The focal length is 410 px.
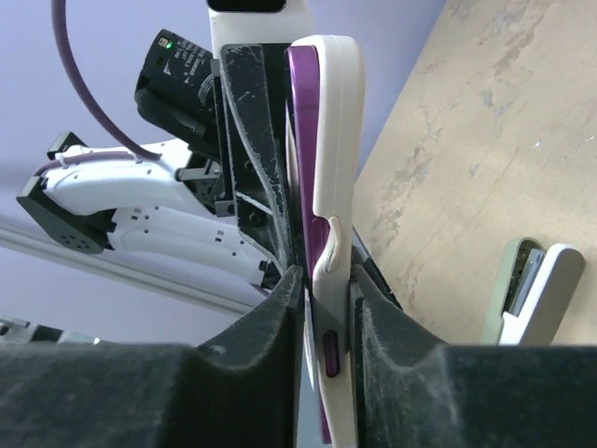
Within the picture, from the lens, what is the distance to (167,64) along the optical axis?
0.917 ft

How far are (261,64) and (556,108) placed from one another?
0.957ft

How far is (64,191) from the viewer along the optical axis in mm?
435

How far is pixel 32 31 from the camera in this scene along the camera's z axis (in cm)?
68.5

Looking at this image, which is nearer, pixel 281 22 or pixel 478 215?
pixel 281 22

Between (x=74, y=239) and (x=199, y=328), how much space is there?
561 mm

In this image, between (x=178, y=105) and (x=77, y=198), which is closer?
(x=178, y=105)

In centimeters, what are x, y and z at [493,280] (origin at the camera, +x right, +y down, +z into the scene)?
(17.5, 5.0, 34.8)

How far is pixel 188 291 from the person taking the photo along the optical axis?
873 mm

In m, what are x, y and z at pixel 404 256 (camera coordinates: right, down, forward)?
(0.137, 0.041, 0.512)

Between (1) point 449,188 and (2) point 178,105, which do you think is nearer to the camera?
(2) point 178,105

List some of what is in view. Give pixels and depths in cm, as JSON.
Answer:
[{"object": "purple phone", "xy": [302, 140], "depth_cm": 10.7}, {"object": "stapler", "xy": [534, 289], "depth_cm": 27.0}, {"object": "tan table", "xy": [580, 112], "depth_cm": 32.1}]

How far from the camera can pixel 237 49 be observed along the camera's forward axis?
0.201 m

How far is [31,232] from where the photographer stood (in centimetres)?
81.0

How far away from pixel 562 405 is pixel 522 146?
404mm

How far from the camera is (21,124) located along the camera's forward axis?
2.419 feet

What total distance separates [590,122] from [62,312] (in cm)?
107.2

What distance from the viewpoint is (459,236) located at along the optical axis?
41.9 cm
